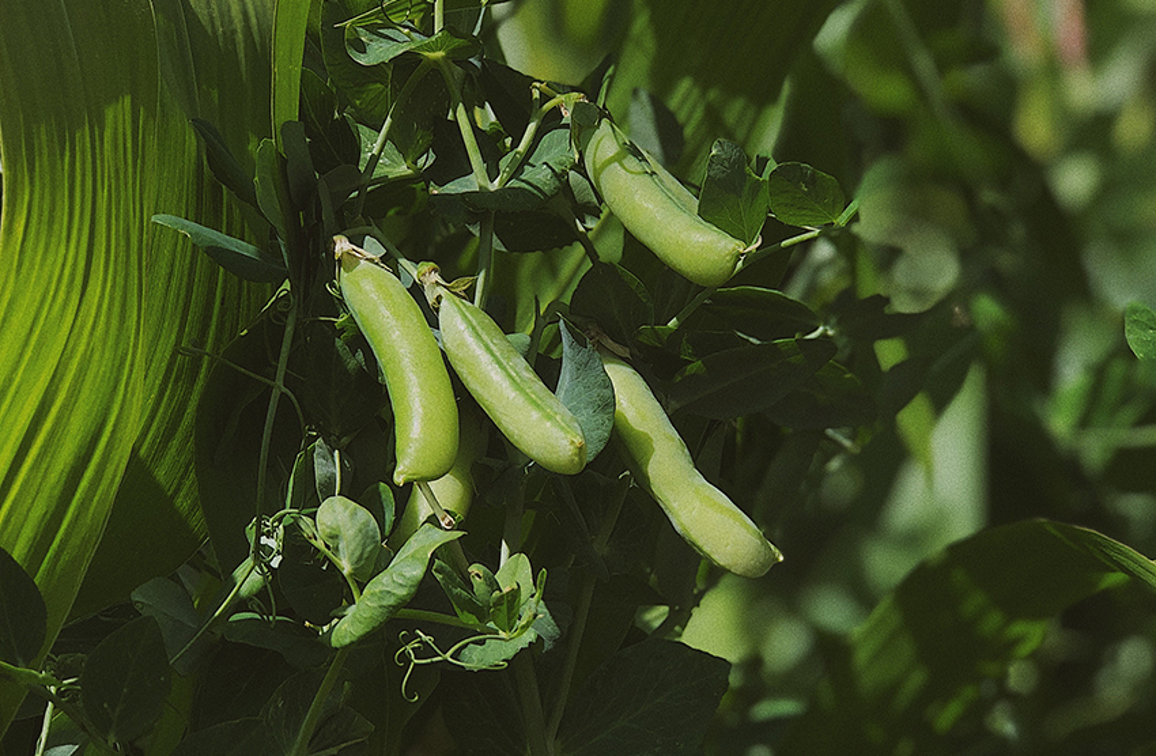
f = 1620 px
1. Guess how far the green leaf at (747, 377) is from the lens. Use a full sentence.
Seen from the camera, the green leaf at (747, 377) lies at a depth of 47.9 cm.
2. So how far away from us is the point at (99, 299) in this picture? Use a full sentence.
The point at (99, 299) appears at a camera distance of 45.1 cm.
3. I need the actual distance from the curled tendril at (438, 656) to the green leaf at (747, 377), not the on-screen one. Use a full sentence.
distance from the curled tendril at (438, 656) to the green leaf at (747, 377) is roughly 12.4 cm
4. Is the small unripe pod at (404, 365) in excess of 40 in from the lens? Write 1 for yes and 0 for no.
0
